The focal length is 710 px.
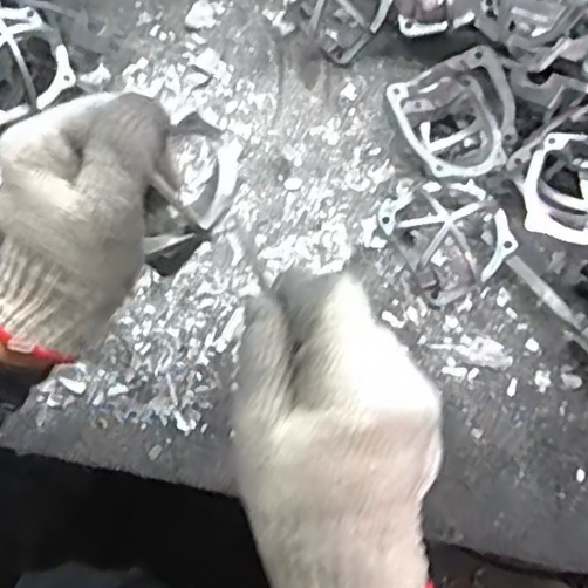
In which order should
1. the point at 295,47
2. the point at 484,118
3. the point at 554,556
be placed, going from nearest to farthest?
the point at 554,556, the point at 484,118, the point at 295,47

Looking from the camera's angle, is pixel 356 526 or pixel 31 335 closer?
pixel 356 526

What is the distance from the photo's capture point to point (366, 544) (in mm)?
293

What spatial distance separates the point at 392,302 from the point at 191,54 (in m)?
0.267

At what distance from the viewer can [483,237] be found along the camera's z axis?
52.1 centimetres

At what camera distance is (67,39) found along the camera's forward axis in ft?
1.709

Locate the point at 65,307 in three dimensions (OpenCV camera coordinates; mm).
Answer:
(-107, 6, 326)

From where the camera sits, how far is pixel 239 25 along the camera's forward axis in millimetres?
589

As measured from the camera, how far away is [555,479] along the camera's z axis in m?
0.485

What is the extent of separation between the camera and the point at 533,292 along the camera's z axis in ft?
1.712

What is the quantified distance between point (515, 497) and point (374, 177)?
0.246 metres

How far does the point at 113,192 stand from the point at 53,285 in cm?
5.4

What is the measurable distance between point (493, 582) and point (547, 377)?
0.806 metres

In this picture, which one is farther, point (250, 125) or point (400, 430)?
point (250, 125)

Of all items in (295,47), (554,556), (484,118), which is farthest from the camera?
(295,47)

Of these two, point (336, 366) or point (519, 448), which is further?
point (519, 448)

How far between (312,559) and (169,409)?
22.1cm

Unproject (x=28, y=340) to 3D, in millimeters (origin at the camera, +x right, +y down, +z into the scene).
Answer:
(-125, 22, 327)

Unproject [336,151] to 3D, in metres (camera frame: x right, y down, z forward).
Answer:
(0.033, -0.112, 0.554)

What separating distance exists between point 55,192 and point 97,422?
0.225m

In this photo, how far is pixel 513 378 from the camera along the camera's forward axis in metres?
0.504

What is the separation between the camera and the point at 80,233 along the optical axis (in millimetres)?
309

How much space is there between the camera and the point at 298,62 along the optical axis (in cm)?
58.0
